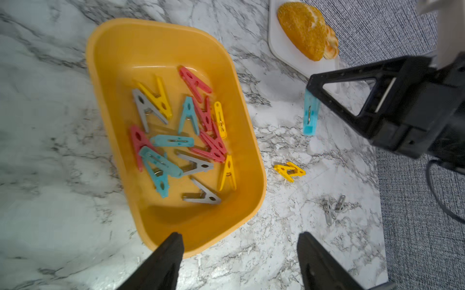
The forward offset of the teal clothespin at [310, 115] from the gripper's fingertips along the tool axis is 13.6 cm.
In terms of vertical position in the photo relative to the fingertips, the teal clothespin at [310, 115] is further up.
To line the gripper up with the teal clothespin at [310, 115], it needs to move 9.3 cm to the right.
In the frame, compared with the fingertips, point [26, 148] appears higher.
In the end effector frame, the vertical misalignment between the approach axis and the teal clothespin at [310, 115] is 3.0 cm up.
